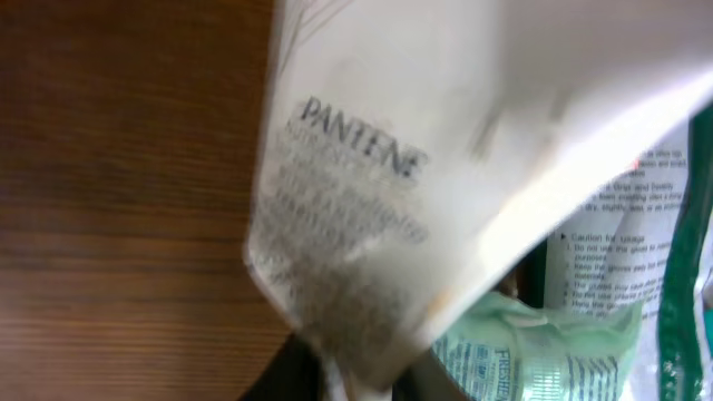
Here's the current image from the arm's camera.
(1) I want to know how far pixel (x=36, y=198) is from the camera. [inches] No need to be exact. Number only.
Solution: 4
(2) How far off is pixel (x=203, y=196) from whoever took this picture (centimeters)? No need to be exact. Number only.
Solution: 12
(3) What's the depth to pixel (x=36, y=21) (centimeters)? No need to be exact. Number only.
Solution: 10
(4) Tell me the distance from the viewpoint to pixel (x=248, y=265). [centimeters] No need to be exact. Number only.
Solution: 12
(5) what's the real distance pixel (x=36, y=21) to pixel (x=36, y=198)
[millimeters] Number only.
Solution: 50
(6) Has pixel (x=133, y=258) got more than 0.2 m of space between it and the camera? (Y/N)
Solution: N.
